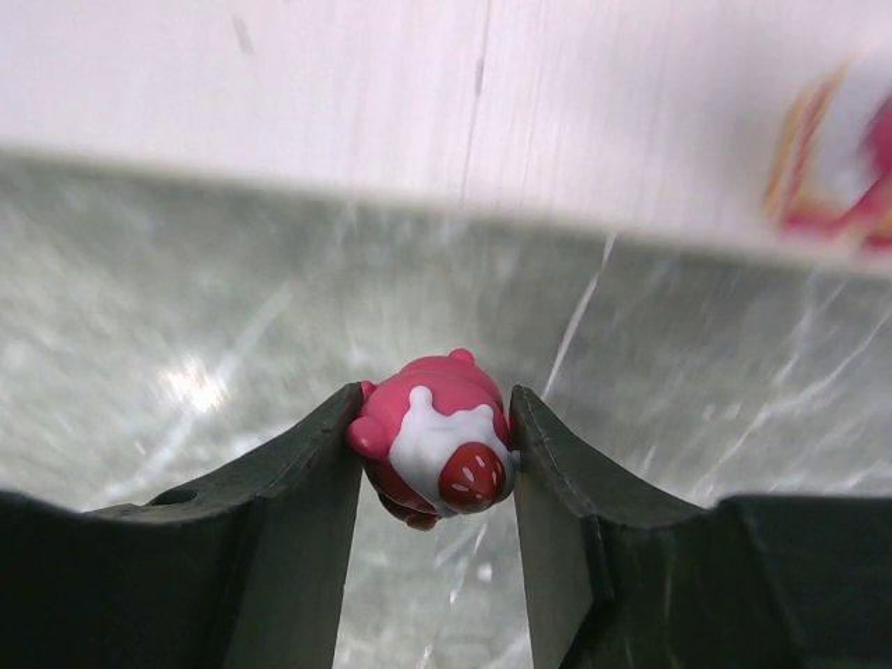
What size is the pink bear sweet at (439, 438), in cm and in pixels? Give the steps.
Actual size ≈ 3.5 cm
Edge pixels: (365, 470), (504, 412)
Apparent size = sqrt((504 - 365)^2 + (470 - 412)^2) = 151 px
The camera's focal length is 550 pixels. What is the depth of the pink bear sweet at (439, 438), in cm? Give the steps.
Distance = focal length * actual size / apparent size = 550 * 3.5 / 151 = 12.7 cm
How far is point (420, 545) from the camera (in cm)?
24.5
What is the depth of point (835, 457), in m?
0.238
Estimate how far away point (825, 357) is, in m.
0.236
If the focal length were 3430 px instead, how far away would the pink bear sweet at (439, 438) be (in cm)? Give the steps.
Distance = focal length * actual size / apparent size = 3430 * 3.5 / 151 = 79.5 cm
